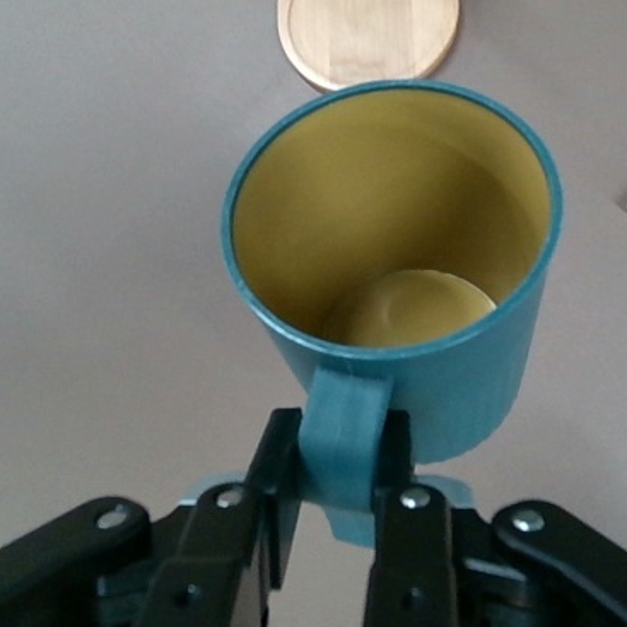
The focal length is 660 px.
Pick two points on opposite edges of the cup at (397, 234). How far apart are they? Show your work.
True span ≈ 10.8 cm
Endpoints: (348, 89), (469, 447)
Apparent span = sqrt((469 - 348)^2 + (447 - 89)^2) = 378 px
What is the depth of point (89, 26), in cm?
54.4
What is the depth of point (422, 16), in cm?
48.4
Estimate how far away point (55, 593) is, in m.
0.10
